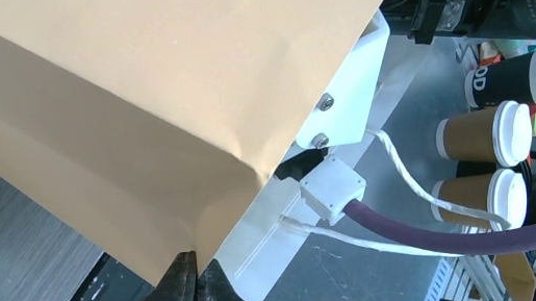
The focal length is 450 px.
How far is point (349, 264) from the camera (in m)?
0.558
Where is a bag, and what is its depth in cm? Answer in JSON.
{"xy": [123, 73], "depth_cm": 10.6}
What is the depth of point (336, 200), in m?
0.171
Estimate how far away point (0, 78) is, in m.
0.137
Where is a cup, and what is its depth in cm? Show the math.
Pixel: (488, 134)
Opposite edges: (484, 109), (484, 160)
Span in the image = 160 - 109 = 51 px
Real span: about 7.2 cm
Distance = focal length * real span / span in the image = 450 * 7.2 / 51 = 63.5 cm
